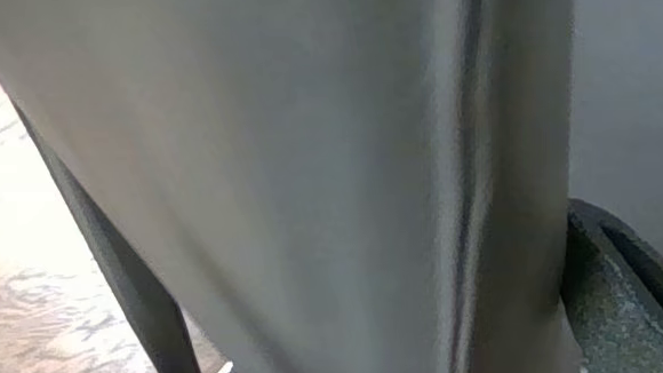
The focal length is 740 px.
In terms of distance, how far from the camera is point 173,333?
2.189 feet

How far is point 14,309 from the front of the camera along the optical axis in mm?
1028

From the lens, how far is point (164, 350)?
26.67 inches

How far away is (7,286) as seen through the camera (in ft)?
3.461

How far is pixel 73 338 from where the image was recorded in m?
0.980

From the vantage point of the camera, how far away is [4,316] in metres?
1.023
